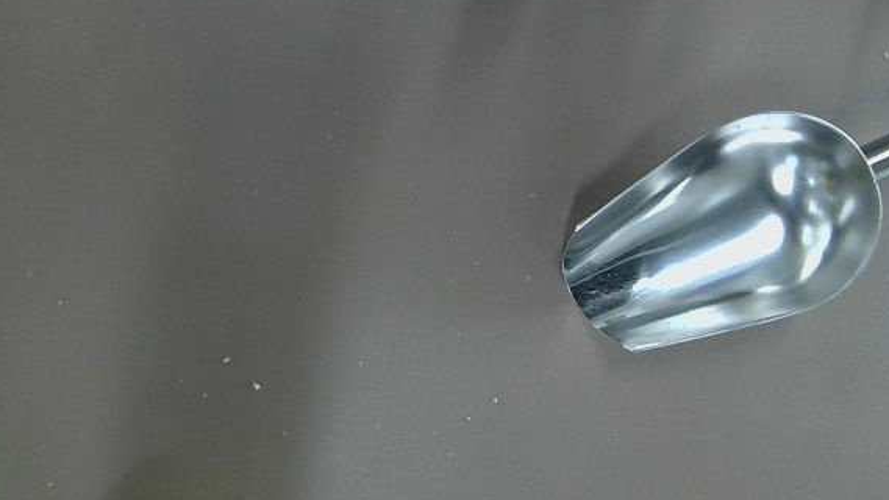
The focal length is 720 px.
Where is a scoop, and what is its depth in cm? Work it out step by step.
Location: (758, 221)
Endpoints: (755, 116), (805, 310)
Apparent size = √((805 - 755)² + (310 - 116)²) = 200 px
Actual size ≈ 9.7 cm
Distance = focal length × actual size / apparent size = 720 × 9.7 / 200 = 34.9 cm
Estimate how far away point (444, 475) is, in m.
0.364
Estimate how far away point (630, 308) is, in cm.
35.6
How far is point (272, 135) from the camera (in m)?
0.351
